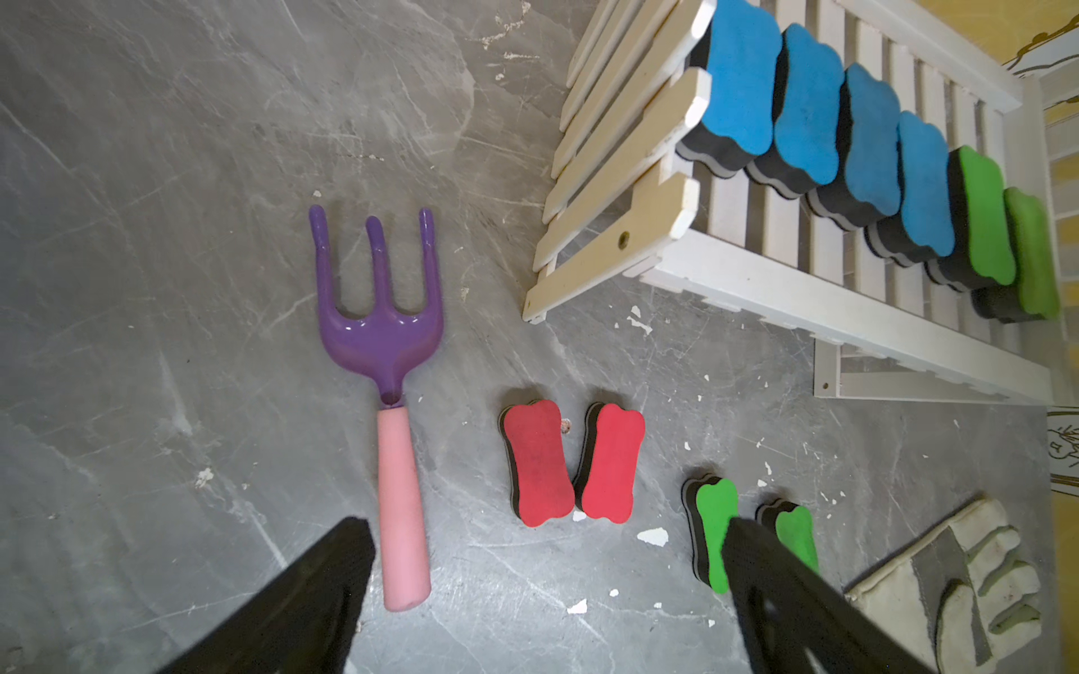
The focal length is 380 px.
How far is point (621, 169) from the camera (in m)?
0.163
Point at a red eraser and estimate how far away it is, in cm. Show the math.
Position in the image: (530, 424)
Endpoints: (510, 468), (564, 459)
Size in pixels = sqrt((564 - 510)^2 + (468 - 459)^2) = 55 px
Real size ≈ 3.5 cm
Depth = focal length * real size / size in pixels = 380 * 3.5 / 55 = 24.2 cm
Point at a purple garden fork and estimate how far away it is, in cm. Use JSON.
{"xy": [380, 345], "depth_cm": 23.1}
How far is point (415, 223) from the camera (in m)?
0.257
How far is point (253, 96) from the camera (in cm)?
23.6
